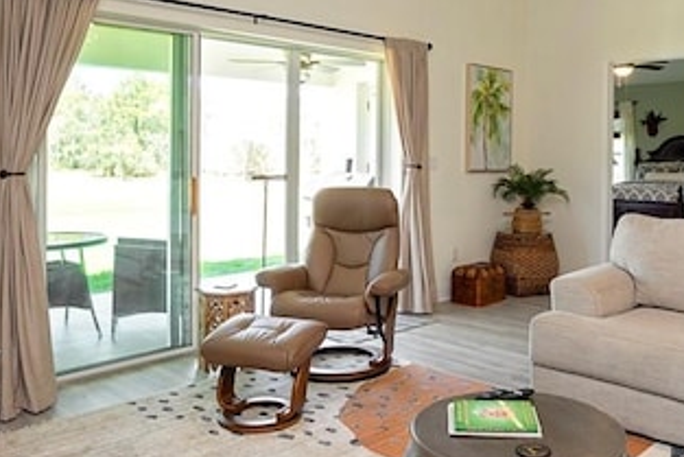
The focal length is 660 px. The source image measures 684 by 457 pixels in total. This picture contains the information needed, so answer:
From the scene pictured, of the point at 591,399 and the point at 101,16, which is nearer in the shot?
the point at 591,399

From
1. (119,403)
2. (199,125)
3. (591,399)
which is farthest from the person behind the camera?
(199,125)

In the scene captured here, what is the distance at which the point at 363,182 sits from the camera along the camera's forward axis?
5407 mm

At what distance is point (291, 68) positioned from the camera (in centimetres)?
476

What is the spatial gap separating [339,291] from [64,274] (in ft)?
5.08

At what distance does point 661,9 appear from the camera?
5.23 meters

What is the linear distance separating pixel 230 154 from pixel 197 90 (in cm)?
51

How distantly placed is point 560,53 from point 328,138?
257 centimetres

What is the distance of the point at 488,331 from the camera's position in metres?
4.81

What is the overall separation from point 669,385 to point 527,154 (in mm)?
4040

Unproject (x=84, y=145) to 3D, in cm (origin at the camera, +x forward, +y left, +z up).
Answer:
(392, 142, 49)

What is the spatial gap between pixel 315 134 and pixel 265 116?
0.51m

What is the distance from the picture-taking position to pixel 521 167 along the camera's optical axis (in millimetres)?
6360

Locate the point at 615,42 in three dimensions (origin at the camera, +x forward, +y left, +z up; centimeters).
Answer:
(558, -249, 169)

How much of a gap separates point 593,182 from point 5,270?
4.67 metres

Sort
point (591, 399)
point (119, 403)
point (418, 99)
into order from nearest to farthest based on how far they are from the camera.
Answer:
point (591, 399) < point (119, 403) < point (418, 99)

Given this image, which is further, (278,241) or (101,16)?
(278,241)

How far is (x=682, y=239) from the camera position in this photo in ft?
10.6

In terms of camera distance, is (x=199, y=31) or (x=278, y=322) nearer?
(x=278, y=322)

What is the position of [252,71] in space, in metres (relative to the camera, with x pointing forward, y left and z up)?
(4.60, 0.60, 1.10)

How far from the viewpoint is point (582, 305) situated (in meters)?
3.14

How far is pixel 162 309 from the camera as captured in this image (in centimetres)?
440

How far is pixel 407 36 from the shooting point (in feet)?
17.3
